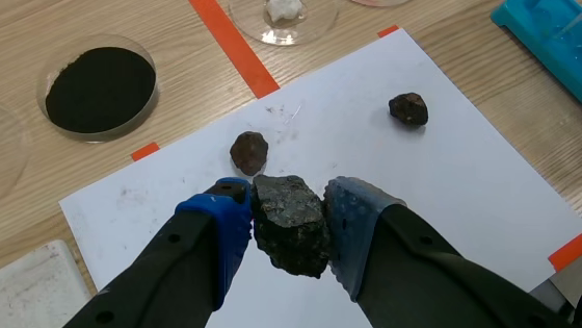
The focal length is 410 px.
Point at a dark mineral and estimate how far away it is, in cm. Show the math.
Pixel: (291, 236)
Opposite edges: (290, 175), (290, 273)
Span in pixels = 273 - 175 = 98 px
True span ≈ 3.4 cm
Depth = focal length × true span / span in pixels = 410 × 3.4 / 98 = 14.2 cm
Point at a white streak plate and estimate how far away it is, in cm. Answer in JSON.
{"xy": [26, 303], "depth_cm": 23.6}
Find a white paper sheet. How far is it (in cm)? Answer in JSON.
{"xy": [437, 215], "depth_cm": 27.1}
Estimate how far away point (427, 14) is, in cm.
33.5
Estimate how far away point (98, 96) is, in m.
0.300
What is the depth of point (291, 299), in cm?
25.1
